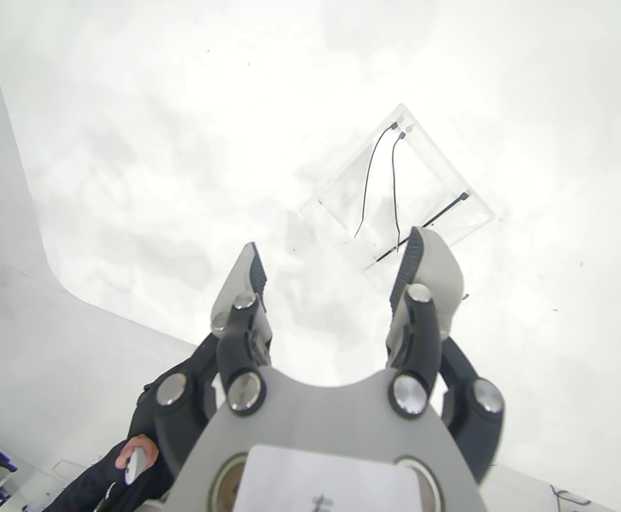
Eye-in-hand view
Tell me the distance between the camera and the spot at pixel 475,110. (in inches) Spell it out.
Six inches.
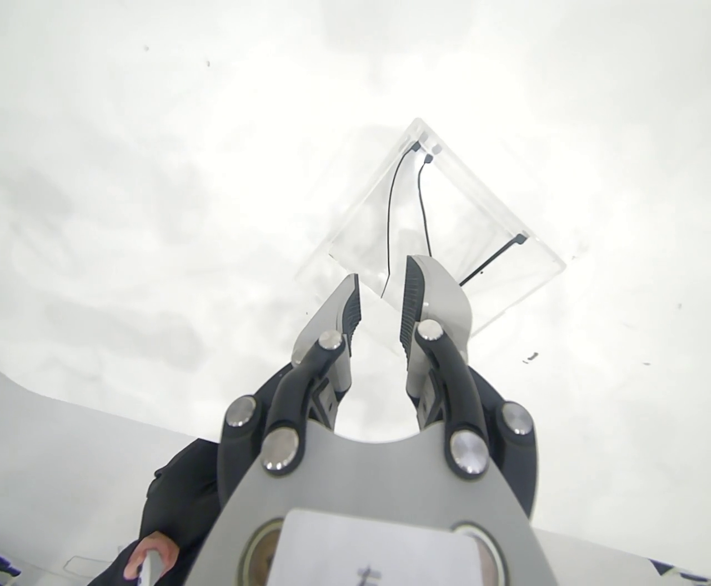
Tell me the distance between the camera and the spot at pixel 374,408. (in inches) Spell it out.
Nine inches.
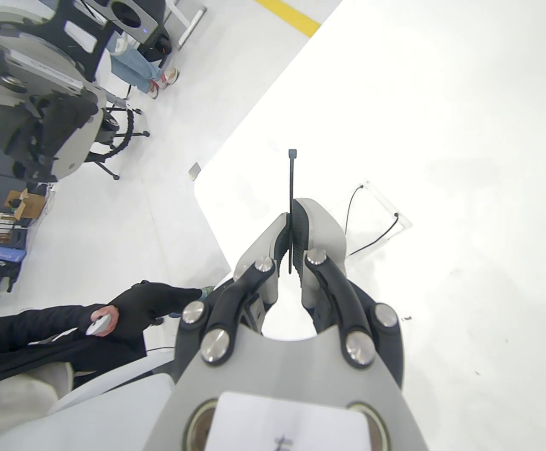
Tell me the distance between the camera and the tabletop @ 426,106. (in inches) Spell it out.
Eleven inches.
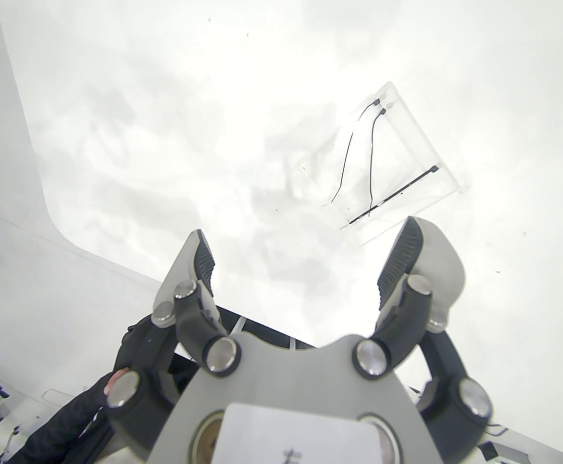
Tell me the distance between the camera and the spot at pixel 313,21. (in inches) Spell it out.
Six inches.
